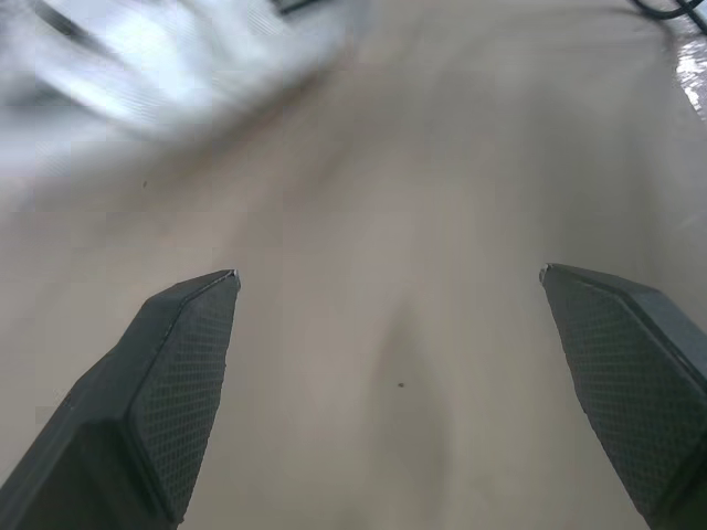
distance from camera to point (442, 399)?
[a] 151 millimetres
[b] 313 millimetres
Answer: [a] 151 millimetres
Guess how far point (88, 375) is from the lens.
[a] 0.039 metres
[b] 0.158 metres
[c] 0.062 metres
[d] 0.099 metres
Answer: [c] 0.062 metres
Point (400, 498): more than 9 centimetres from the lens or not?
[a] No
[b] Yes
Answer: [b] Yes
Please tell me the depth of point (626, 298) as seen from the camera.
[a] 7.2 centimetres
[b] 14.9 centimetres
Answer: [a] 7.2 centimetres
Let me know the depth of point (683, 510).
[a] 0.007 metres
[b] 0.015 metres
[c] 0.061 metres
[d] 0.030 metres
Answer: [c] 0.061 metres
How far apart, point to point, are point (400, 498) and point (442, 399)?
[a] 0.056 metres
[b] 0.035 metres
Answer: [b] 0.035 metres
